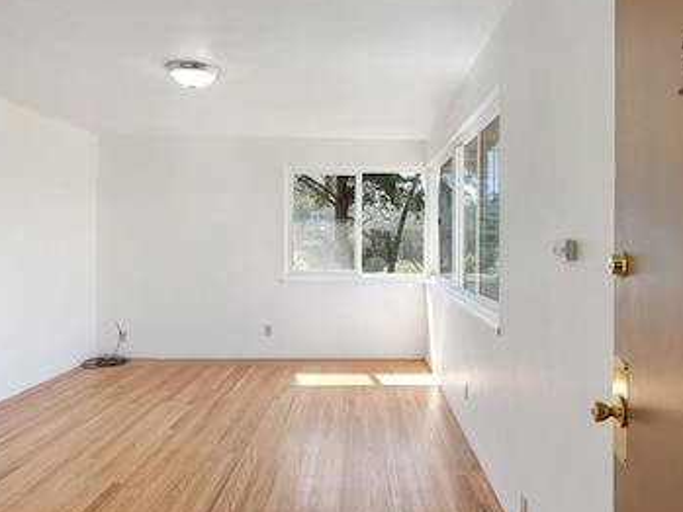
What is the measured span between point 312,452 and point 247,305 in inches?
110

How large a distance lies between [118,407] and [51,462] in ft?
3.34

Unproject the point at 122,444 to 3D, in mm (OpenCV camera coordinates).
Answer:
(-1344, 1170, 3501)

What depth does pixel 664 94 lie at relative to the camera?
76 cm

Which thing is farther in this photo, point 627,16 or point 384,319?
point 384,319

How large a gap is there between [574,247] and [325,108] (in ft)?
10.5

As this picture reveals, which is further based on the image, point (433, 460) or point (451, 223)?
point (451, 223)

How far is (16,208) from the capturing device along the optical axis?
183 inches

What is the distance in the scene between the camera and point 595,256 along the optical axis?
1.45 metres

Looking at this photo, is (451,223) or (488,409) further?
(451,223)

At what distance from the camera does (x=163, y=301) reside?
19.4 feet

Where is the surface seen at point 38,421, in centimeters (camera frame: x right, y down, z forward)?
(-212, 116, 401)

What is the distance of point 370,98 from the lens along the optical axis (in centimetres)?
404

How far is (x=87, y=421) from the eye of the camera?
3.98 metres

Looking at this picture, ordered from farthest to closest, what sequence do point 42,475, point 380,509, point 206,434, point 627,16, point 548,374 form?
point 206,434, point 42,475, point 380,509, point 548,374, point 627,16

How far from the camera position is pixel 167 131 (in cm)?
568

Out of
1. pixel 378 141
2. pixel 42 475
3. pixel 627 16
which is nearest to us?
pixel 627 16

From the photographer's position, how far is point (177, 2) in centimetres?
242

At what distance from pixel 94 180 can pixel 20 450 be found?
3.18 metres

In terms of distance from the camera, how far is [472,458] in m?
3.11

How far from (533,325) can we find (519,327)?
204 mm

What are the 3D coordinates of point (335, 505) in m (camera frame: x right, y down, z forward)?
(-0.01, 1.19, 2.61)

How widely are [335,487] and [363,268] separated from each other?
3237mm
